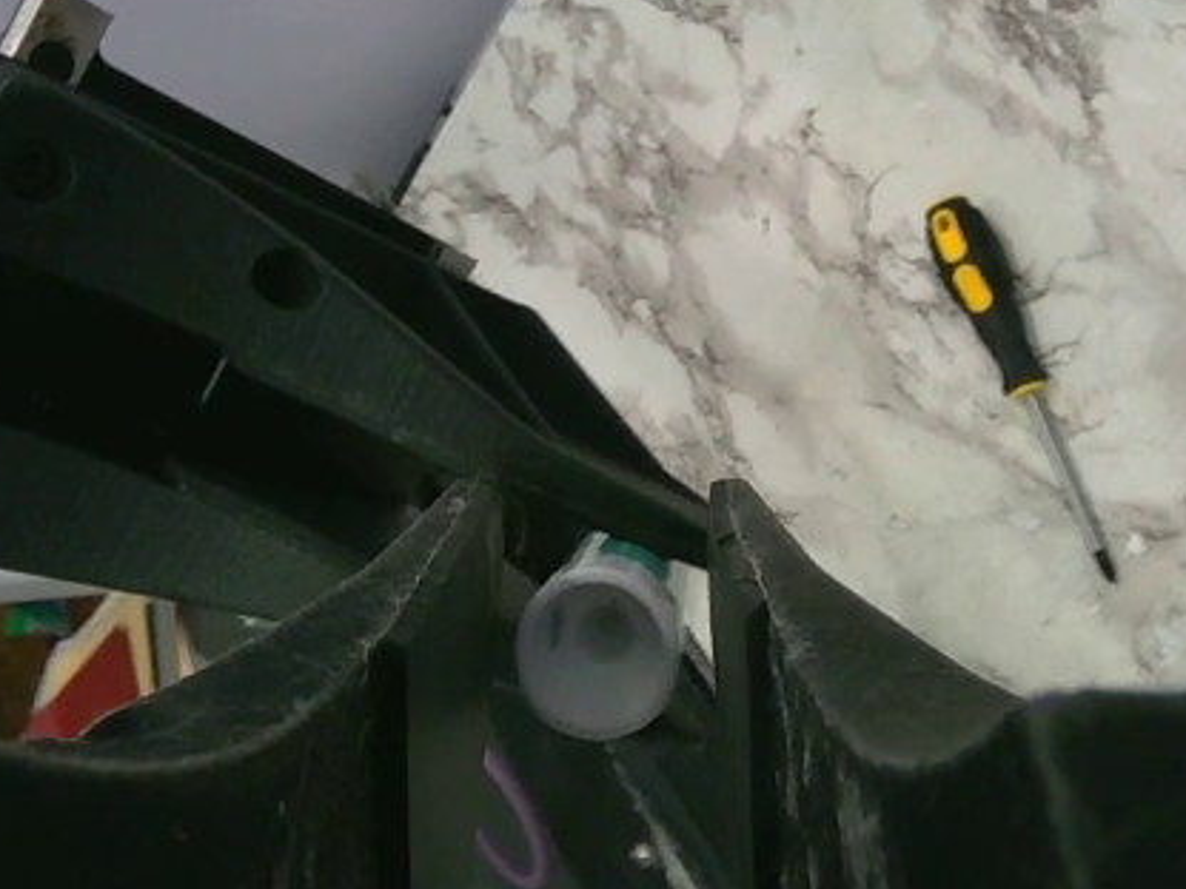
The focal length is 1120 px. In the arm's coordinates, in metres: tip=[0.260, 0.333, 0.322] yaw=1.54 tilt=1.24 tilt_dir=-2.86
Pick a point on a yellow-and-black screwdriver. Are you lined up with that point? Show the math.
Yellow-and-black screwdriver: at (970, 257)
Where the gripper would land, going straight down: (639, 503)
Gap right in the image ≈ -0.076 m, ignoring height (the point only appears right of the landing spot because of the viewpoint)
Gap up in the image ≈ 0.121 m
Image right, in the arm's axes = (cos(yaw), sin(yaw)) = (cos(1.54), sin(1.54)) = (0.031, 1.000)
Image up, in the arm's axes = (-sin(yaw), cos(yaw)) = (-1.000, 0.031)
Move = gap right * image right + gap up * image up = -0.076 * (0.031, 1.000) + 0.121 * (-1.000, 0.031) = (-0.123, -0.072) m
New position = tip + move = (0.260, 0.333) + (-0.123, -0.072) = (0.137, 0.261) m
Length of the move = sqrt((-0.123)^2 + (-0.072)^2) = 0.143 m
Lined up (within 0.02 m)? 0.143 >= 0.02, so no
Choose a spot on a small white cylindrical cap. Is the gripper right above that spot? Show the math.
Small white cylindrical cap: at (602, 628)
Where the gripper would land, going straight down: (639, 503)
Gap right in the image ≈ 0.010 m, ignoring height (the point only appears left of the landing spot because of the viewpoint)
Gap up in the image ≈ -0.018 m
Image right, in the arm's axes = (cos(yaw), sin(yaw)) = (cos(1.54), sin(1.54)) = (0.031, 1.000)
Image up, in the arm's axes = (-sin(yaw), cos(yaw)) = (-1.000, 0.031)
Move = gap right * image right + gap up * image up = 0.010 * (0.031, 1.000) + (-0.018) * (-1.000, 0.031) = (0.018, 0.009) m
New position = tip + move = (0.260, 0.333) + (0.018, 0.009) = (0.278, 0.342) m
Length of the move = sqrt(0.018^2 + 0.009^2) = 0.02012 m
Lined up (within 0.02 m)? 0.02012 >= 0.02, so no
